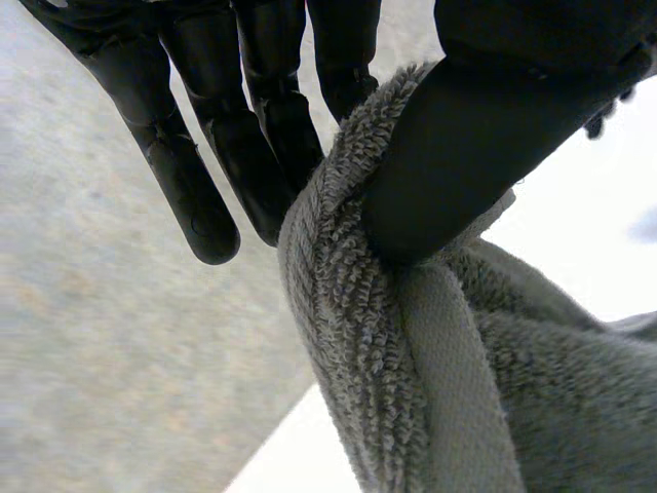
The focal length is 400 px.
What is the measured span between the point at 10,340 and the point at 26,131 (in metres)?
0.307

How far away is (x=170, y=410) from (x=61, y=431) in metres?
0.155

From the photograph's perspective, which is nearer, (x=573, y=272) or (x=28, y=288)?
(x=573, y=272)

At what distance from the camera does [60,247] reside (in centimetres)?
60.3

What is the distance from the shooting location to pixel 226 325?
689 millimetres

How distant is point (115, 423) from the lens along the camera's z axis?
24.61 inches

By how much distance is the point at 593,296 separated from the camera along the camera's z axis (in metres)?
0.463

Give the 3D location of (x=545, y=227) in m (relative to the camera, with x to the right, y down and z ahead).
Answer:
(0.335, -0.035, 0.622)

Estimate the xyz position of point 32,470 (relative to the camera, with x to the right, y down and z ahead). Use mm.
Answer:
(-436, 324, 587)

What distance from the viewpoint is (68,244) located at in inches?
23.90

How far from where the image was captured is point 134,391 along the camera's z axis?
63.6 centimetres

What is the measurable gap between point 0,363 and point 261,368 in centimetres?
38.1

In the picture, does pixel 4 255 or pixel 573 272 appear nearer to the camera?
pixel 573 272

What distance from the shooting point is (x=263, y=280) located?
71.3 centimetres

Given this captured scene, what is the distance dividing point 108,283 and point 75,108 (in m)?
0.274

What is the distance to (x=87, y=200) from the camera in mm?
617

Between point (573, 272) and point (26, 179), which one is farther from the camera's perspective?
point (26, 179)

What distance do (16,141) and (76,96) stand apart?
0.353 feet

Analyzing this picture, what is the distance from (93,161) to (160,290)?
8.83 inches

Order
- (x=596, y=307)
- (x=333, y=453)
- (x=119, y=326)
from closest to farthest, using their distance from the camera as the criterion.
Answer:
(x=596, y=307) < (x=333, y=453) < (x=119, y=326)

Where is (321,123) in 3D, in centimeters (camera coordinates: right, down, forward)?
(-1.4, -23.8, 76.0)

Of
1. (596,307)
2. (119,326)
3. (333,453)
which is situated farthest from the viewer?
(119,326)

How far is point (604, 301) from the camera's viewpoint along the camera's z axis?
0.450 meters
